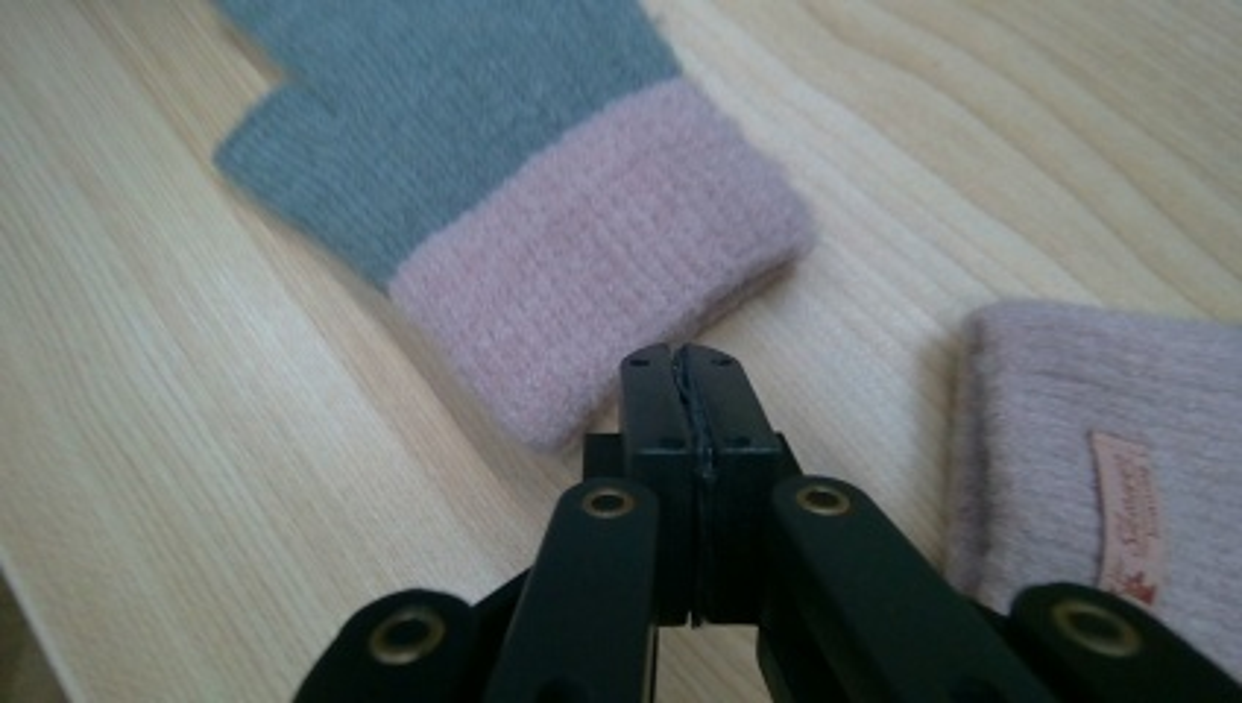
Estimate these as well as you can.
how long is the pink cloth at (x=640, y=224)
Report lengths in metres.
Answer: 0.077m.
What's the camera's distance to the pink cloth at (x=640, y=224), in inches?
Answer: 5.1in.
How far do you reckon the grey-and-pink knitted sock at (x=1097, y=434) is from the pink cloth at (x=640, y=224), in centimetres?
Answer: 9.6cm.
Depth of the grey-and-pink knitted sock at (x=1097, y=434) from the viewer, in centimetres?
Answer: 11.9cm.
